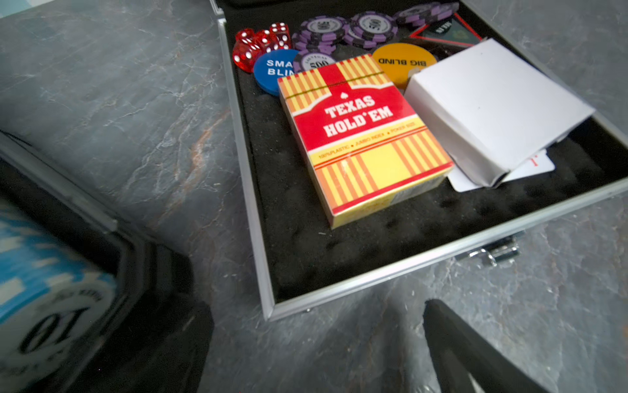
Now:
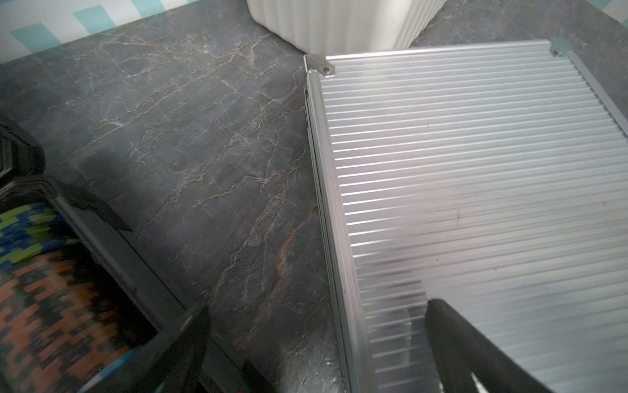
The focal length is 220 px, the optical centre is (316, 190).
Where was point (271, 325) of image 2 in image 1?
[185, 207]
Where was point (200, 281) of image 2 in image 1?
[108, 183]
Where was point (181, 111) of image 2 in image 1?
[96, 56]
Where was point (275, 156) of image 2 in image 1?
[191, 75]
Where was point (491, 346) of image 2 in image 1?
on the gripper
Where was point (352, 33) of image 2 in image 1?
out of view
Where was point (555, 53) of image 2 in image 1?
out of view
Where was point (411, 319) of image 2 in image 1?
moved
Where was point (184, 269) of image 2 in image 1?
[92, 176]
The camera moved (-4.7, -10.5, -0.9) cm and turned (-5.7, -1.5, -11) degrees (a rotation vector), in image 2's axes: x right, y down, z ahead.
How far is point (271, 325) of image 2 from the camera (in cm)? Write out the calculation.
Same point in image 1: (185, 207)
Lens distortion: small, but non-square pixels can throw off triangulation
Depth by eye ≈ 14.9 cm
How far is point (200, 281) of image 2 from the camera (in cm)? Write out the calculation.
Same point in image 1: (108, 183)
Lens distortion: small
With the camera's turn undone = (108, 183) rotated by (5.7, 1.5, 11) degrees = (122, 123)
Parallax in y = 123 − 281 = -158 px
Pixels from centre = 123 − 190 = -67 px
Depth = (focal length × move down − pixels from centre × move ahead) / parallax = (220 × (-10.5) − (-67) × (-0.9)) / (-158) = (-2310 − 60.3) / (-158) = -2370.3 / (-158) = 15.0 cm
